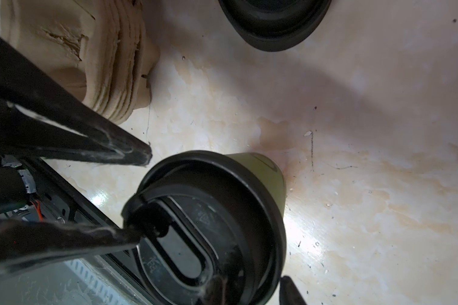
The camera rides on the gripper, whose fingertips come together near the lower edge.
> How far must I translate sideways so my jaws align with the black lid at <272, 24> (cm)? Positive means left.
-1.9
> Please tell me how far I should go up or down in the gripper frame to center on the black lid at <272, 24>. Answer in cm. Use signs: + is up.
11.0
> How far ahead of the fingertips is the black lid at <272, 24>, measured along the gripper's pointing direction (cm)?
11.0
